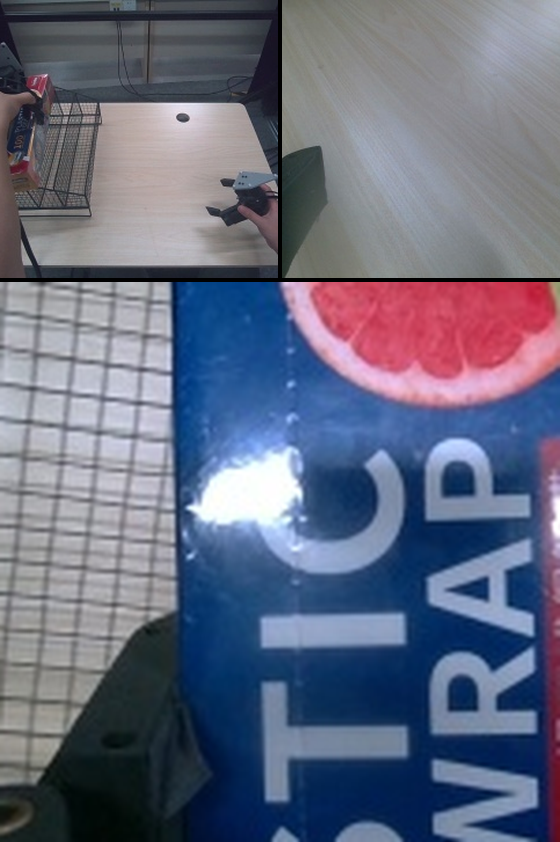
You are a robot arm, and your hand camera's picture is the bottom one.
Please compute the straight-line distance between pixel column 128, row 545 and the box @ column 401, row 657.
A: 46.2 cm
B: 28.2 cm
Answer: B
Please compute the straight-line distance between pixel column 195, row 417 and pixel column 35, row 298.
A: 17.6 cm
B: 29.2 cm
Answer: B
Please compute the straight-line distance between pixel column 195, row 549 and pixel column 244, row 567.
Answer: 0.5 cm
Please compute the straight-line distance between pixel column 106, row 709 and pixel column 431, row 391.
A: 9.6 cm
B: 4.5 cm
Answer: B
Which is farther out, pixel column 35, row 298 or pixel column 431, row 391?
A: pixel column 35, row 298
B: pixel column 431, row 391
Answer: A
